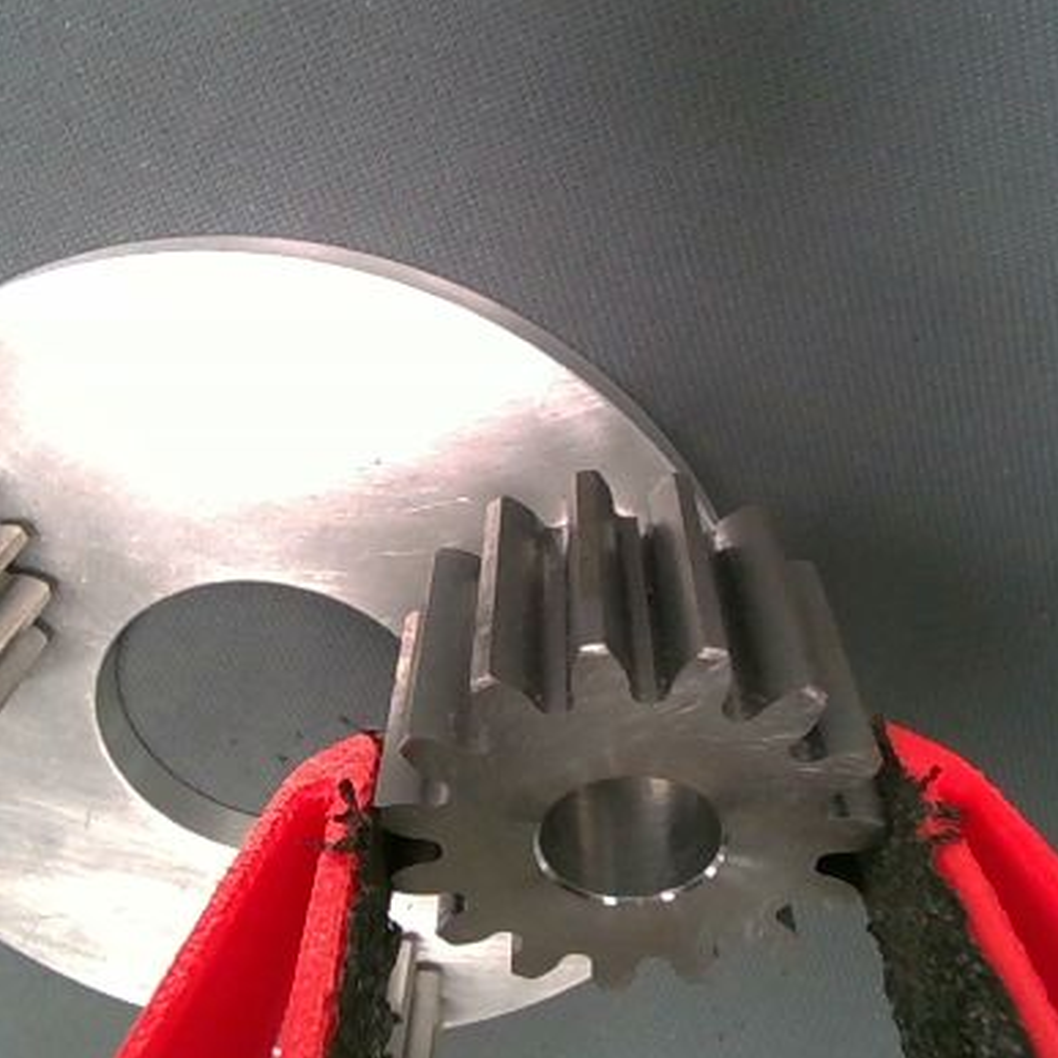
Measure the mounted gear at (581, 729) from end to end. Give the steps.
True size ~ 3.8 cm
Endpoints: (389, 729), (873, 729)
Apparent size = 873 - 389 = 484 px
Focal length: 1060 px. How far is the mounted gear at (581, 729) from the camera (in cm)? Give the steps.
Distance = focal length * true size / apparent size = 1060 * 3.8 / 484 = 8.3 cm
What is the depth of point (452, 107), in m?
0.117
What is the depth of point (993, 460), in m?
0.135
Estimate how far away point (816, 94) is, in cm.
11.5
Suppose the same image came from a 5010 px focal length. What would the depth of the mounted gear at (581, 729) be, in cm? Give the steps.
Distance = focal length * true size / apparent size = 5010 * 3.8 / 484 = 39.3 cm
